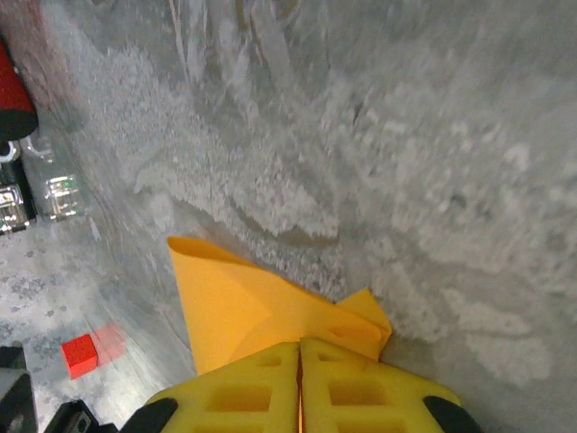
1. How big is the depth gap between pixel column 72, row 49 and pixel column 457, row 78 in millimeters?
Around 132 millimetres deeper.
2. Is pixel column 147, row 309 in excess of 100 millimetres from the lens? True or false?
true
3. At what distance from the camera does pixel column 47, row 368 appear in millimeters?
I'd say 693 millimetres.
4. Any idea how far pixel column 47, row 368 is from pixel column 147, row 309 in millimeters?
Estimated: 647 millimetres.
